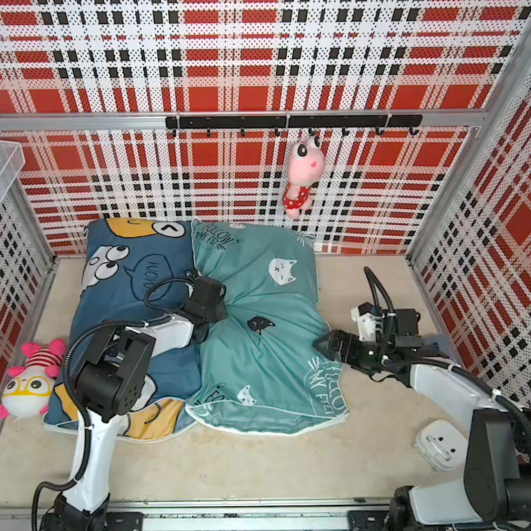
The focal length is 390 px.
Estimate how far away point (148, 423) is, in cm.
88.8
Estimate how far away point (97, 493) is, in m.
0.644
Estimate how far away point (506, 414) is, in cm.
47.4
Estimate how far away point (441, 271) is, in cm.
113.9
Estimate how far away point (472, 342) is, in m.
1.008
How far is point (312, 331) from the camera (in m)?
0.933
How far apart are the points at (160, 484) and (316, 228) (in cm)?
85.9
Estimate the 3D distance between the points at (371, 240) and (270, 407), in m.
0.667
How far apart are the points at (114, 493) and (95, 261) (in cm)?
56.4
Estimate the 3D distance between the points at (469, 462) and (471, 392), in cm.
9.3
